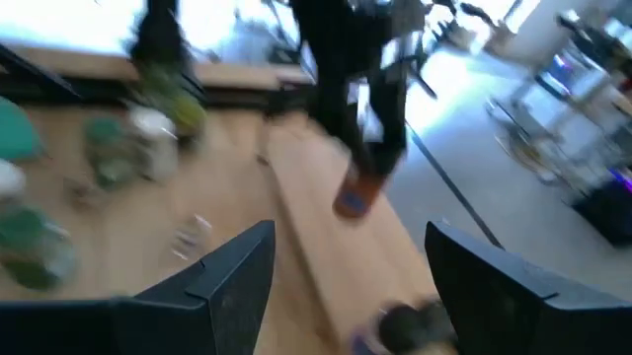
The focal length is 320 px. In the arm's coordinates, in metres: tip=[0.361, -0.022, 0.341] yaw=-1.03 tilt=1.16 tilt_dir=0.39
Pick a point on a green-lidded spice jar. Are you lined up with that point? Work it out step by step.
Green-lidded spice jar: at (38, 257)
Spot straight below the gripper: below the picture
Offset right in the picture: about -0.216 m
Offset up in the picture: about 0.101 m
Picture right, in the arm's axes = (cos(yaw), sin(yaw)) = (cos(-1.03), sin(-1.03)) = (0.515, -0.857)
Picture up, in the arm's axes = (-sin(yaw), cos(yaw)) = (0.857, 0.515)
Move = offset right * picture right + offset up * picture up = -0.216 * (0.515, -0.857) + 0.101 * (0.857, 0.515) = (-0.025, 0.237) m
Target = tip + move = (0.361, -0.022) + (-0.025, 0.237) = (0.336, 0.215) m
Distance to move = sqrt((-0.025)^2 + 0.237^2) = 0.238 m
Lined up (within 0.02 m)? 0.238 >= 0.02, so no
